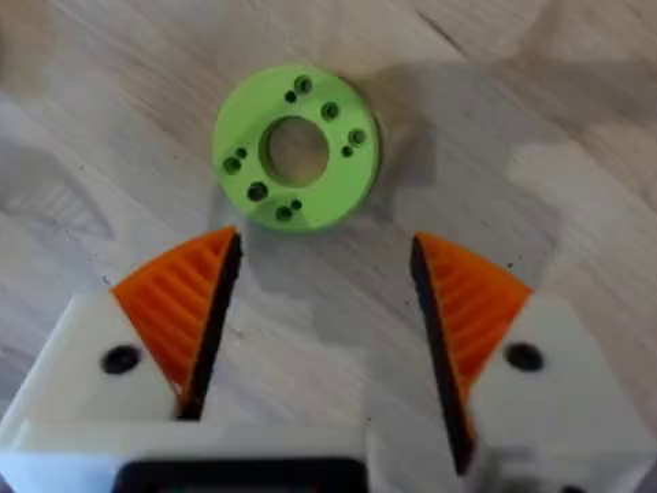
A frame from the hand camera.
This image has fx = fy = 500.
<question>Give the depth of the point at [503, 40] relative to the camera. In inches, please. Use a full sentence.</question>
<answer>The camera's distance to the point at [503, 40] comes out to 10.1 inches.</answer>
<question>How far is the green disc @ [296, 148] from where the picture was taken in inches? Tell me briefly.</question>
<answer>The depth at the green disc @ [296, 148] is 10.9 inches.</answer>
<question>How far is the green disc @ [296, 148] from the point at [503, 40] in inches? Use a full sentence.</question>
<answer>Measured in 3D, the distance from the green disc @ [296, 148] to the point at [503, 40] is 4.7 inches.</answer>
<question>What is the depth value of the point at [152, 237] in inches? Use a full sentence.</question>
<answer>From where the picture was taken, the point at [152, 237] is about 11.9 inches away.</answer>
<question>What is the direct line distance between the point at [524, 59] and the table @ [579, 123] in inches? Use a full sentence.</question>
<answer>Between the point at [524, 59] and the table @ [579, 123], the distance is 1.7 inches.</answer>
